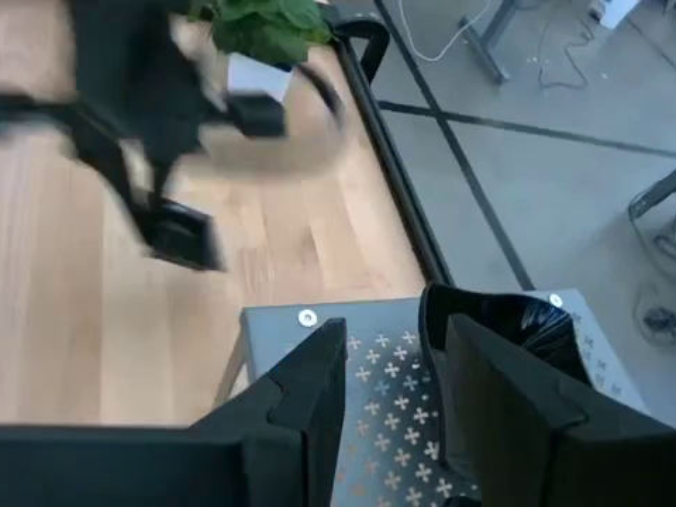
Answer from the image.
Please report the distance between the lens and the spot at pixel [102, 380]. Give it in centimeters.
~32.0 cm

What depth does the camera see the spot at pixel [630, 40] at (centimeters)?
~436.6 cm

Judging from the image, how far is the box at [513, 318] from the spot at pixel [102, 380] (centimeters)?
~27.5 cm

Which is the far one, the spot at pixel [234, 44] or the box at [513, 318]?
The spot at pixel [234, 44]

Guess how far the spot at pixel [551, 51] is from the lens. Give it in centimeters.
~345.9 cm

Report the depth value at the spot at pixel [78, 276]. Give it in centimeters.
~35.6 cm

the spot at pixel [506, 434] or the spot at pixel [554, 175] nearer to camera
The spot at pixel [506, 434]

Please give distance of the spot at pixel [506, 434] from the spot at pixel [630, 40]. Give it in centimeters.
~556.1 cm

